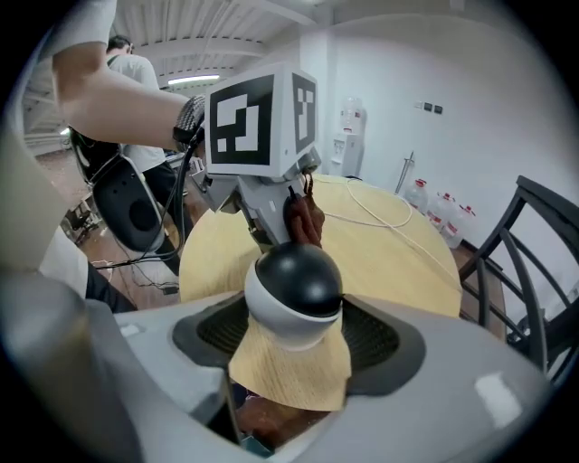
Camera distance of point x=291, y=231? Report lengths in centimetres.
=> 12.0cm
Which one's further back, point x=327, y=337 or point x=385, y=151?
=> point x=385, y=151
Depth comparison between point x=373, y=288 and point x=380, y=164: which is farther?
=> point x=380, y=164
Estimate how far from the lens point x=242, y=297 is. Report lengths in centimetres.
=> 8.0cm
